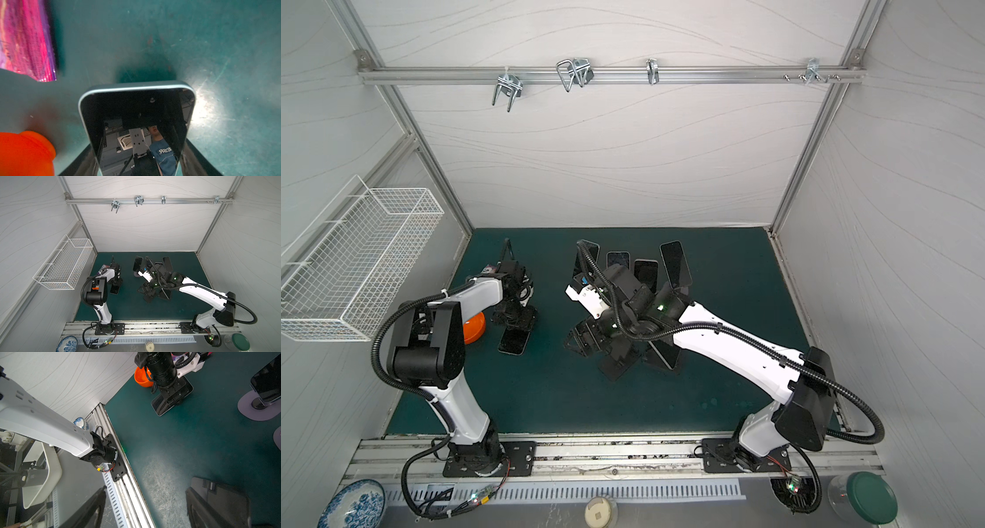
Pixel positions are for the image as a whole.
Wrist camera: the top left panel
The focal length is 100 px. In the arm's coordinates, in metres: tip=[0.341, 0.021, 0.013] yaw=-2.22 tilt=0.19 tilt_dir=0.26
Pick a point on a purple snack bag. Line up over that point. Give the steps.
Purple snack bag: at (26, 38)
Where the gripper would land: (137, 141)
Error right in the picture ≈ -0.076 m
Error up in the picture ≈ 0.085 m
Picture right, in the arm's axes = (cos(yaw), sin(yaw)) = (cos(-2.22), sin(-2.22)) = (-0.605, -0.797)
Picture up, in the arm's axes = (-sin(yaw), cos(yaw)) = (0.797, -0.605)
Move = error right * picture right + error up * picture up = -0.076 * (-0.605, -0.797) + 0.085 * (0.797, -0.605) = (0.114, 0.009) m
Goal = tip + move = (0.341, 0.021) + (0.114, 0.009) = (0.455, 0.030) m
Distance to move = sqrt(0.114^2 + 0.009^2) = 0.114 m
Lined up to begin with (within 0.02 m)? 0.114 >= 0.02, so no
